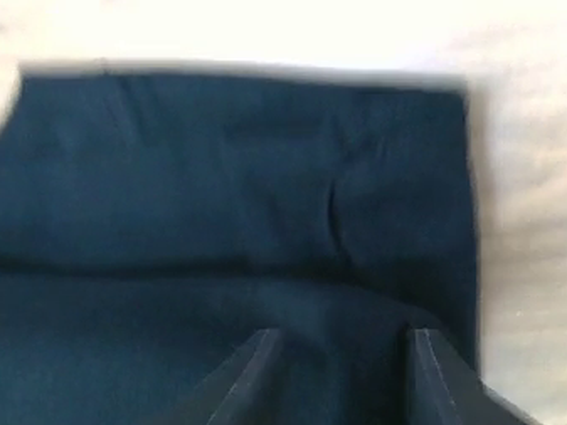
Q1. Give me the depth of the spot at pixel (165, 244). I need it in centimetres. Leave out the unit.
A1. 21.9

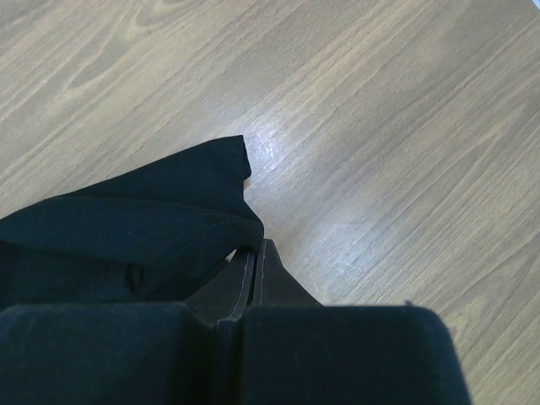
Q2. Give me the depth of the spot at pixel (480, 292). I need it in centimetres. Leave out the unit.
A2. 22.7

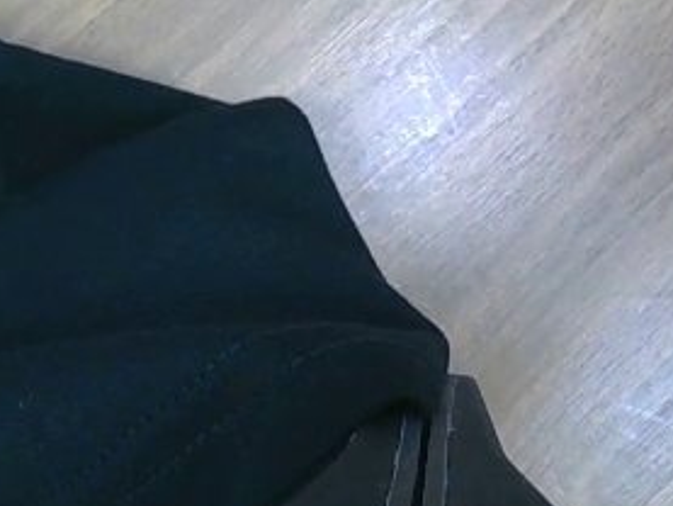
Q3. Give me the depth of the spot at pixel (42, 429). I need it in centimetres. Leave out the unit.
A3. 19.7

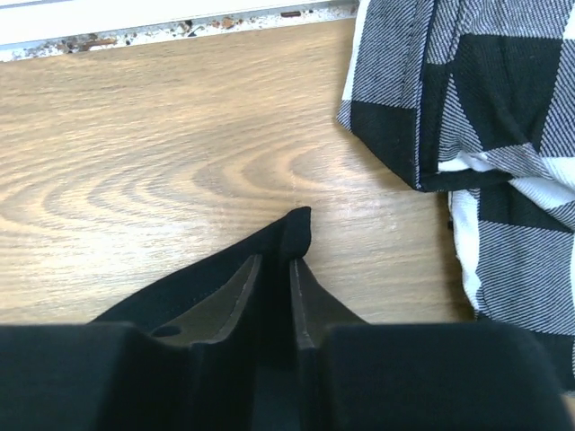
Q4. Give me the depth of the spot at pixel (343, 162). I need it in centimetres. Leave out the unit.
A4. 15.2

